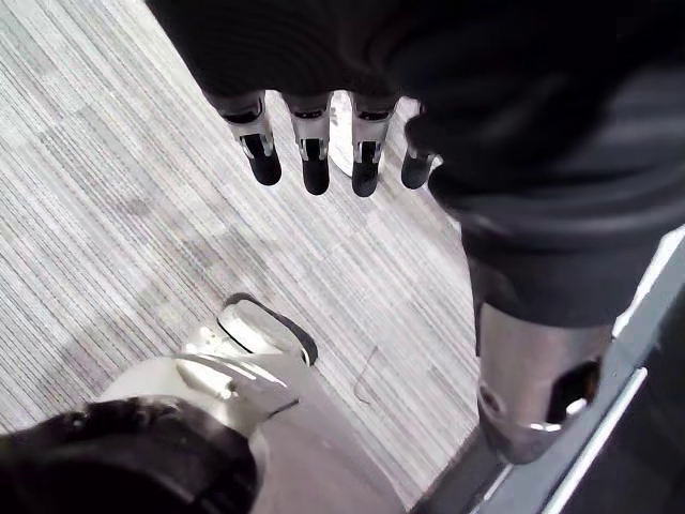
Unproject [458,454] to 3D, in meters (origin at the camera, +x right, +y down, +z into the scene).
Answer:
(0.207, 0.368, 0.640)

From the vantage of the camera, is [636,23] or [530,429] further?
[530,429]

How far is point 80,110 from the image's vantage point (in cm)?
54.6

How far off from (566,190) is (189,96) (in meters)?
0.710

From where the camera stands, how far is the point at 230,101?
11.0cm

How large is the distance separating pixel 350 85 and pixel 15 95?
0.731 meters

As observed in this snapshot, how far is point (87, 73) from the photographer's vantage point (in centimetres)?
55.8

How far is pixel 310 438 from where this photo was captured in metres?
0.173

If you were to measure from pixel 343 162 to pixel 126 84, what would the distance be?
40.5cm

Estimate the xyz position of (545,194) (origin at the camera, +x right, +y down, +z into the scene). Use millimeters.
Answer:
(33, -12, 56)

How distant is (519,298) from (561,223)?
0.064 feet

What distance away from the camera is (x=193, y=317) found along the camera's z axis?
1.810 feet

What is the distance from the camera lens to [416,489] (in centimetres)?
61.0

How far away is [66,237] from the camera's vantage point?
51.5cm

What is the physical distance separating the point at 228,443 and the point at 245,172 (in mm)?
562

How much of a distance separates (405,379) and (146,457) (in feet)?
1.890

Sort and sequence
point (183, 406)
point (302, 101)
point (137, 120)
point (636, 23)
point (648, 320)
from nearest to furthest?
point (636, 23) < point (302, 101) < point (183, 406) < point (137, 120) < point (648, 320)

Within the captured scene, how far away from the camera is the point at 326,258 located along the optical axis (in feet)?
2.076

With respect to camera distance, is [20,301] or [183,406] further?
[20,301]

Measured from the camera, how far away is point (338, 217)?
25.72 inches

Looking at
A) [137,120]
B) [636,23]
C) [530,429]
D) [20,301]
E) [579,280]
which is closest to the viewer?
[636,23]

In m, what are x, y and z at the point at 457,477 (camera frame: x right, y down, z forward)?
(0.190, 0.382, 0.593)

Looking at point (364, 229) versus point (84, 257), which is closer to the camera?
point (84, 257)
